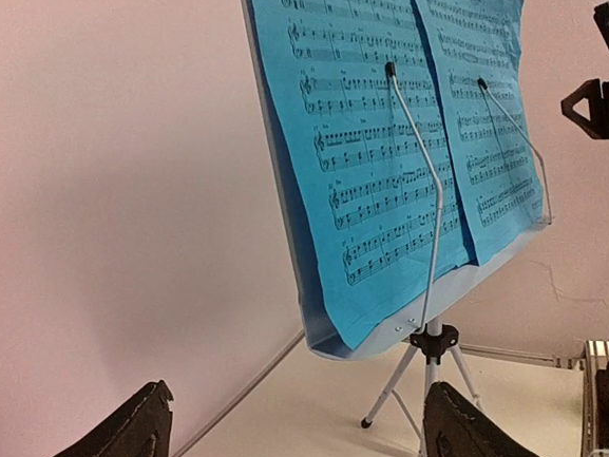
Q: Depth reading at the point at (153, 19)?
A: 53.0 cm
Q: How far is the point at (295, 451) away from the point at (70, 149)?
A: 65.2 cm
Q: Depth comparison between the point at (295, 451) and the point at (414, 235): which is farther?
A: the point at (295, 451)
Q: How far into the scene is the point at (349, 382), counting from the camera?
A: 75.3 cm
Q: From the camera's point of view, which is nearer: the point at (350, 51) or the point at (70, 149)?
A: the point at (350, 51)
